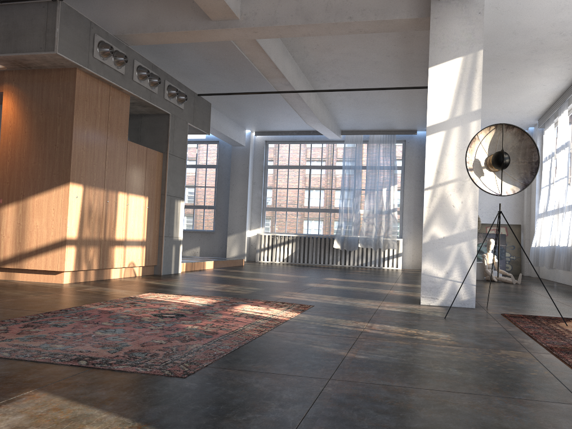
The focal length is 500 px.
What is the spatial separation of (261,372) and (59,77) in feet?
18.0

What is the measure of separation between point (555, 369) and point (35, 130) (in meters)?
6.34

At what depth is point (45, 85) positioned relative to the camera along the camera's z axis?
652cm

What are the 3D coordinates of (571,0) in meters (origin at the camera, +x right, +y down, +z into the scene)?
(3.74, -2.82, 6.46)

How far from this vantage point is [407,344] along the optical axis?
3233 millimetres

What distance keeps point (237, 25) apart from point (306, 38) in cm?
199

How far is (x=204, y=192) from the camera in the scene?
15964mm

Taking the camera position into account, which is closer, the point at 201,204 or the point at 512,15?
the point at 512,15

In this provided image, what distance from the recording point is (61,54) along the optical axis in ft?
19.7

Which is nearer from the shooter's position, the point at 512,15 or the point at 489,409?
the point at 489,409

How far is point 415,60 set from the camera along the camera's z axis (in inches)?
349

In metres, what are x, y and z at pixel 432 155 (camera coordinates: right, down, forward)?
(1.66, -0.67, 5.59)

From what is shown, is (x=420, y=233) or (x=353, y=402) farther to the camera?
(x=420, y=233)

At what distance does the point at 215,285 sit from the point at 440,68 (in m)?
3.97

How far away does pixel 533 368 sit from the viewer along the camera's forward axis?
8.77 ft

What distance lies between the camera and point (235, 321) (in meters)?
3.85

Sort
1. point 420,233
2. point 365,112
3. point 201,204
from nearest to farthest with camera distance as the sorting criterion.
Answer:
point 365,112 → point 420,233 → point 201,204

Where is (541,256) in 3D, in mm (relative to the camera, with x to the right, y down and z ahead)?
(5787, 948, 11021)

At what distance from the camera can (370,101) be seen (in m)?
11.5

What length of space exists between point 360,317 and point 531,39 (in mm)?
5907

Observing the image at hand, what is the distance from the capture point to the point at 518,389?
226 centimetres

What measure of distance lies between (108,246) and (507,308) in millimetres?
5280

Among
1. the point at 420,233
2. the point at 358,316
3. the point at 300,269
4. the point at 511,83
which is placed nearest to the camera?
the point at 358,316
